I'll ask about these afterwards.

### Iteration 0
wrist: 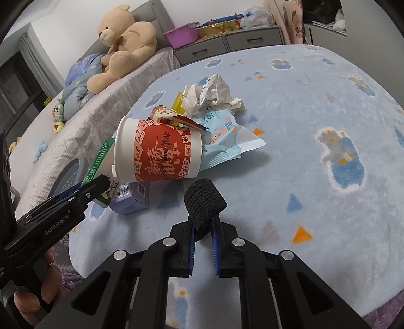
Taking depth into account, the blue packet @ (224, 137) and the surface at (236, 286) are 5 inches apart.

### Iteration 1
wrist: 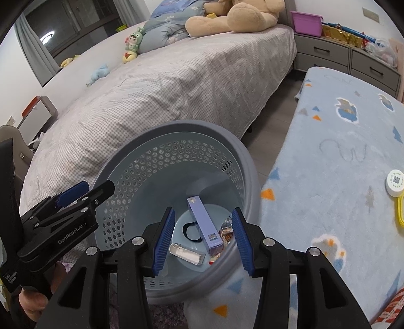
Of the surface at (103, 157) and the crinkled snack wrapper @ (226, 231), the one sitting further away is the crinkled snack wrapper @ (226, 231).
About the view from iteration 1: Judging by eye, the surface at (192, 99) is 16 inches from the camera.
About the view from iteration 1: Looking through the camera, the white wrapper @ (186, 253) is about 13 inches away.
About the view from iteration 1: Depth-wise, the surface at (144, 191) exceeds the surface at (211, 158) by 2 inches.
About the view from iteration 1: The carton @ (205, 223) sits 13 inches from the camera.
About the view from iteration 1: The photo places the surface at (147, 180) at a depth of 13 inches.
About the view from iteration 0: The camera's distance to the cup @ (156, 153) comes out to 5 inches.
